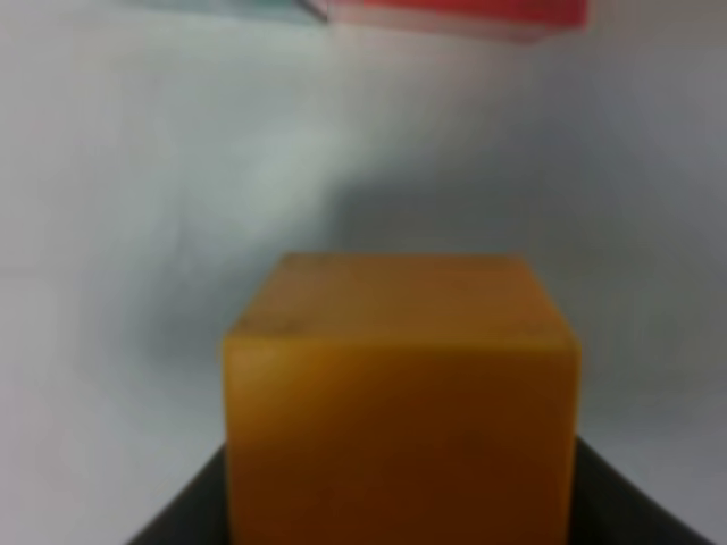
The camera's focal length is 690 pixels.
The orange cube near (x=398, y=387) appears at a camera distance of 3 in.
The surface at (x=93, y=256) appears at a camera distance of 6 in.
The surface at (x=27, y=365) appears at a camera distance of 6 in.
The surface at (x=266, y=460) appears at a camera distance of 4 in.
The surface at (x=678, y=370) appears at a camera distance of 6 in.
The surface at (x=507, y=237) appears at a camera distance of 6 in.
